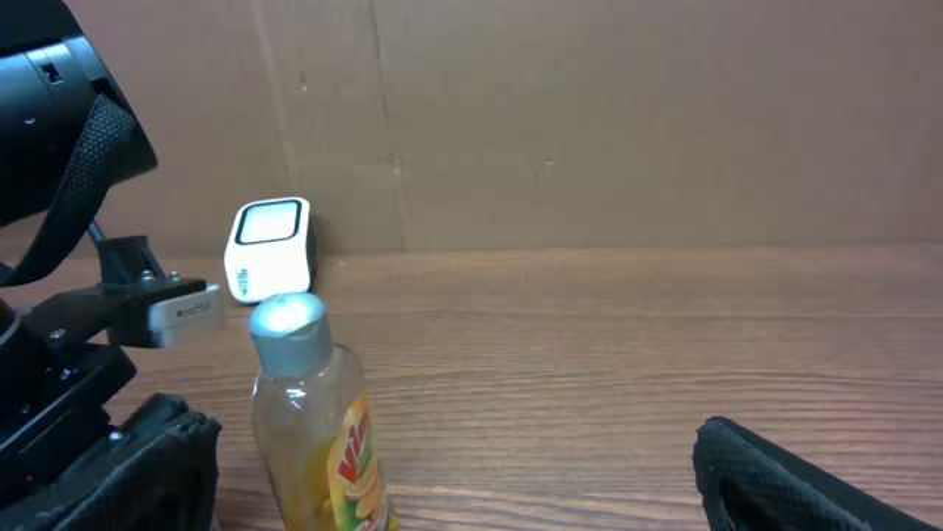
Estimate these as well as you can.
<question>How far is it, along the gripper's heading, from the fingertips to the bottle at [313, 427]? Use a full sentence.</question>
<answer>To be level with the bottle at [313, 427], the gripper must still advance 8 cm.</answer>
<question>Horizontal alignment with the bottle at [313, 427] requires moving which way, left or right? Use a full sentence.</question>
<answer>Relative to my fingers, the bottle at [313, 427] is on my left.</answer>
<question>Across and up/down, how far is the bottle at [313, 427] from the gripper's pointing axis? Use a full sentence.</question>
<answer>In the gripper's frame, pointing the fingers straight at the bottle at [313, 427] calls for a shift of 7 cm to the left and 8 cm down.</answer>
